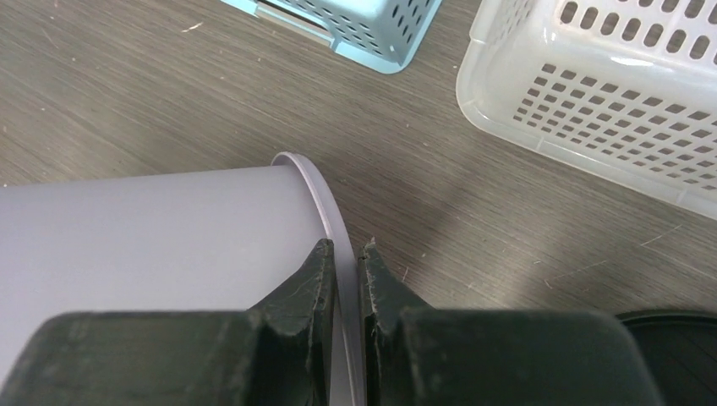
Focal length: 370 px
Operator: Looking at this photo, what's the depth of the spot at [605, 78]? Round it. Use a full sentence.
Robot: In this image, the depth of the spot at [605, 78] is roughly 18 cm.
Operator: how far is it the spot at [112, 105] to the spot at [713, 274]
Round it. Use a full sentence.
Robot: The distance from the spot at [112, 105] to the spot at [713, 274] is 55 cm.
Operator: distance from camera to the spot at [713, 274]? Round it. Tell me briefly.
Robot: The spot at [713, 274] is at a depth of 25 cm.
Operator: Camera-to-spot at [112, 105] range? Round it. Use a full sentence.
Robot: The distance between the camera and the spot at [112, 105] comes out to 39 cm.
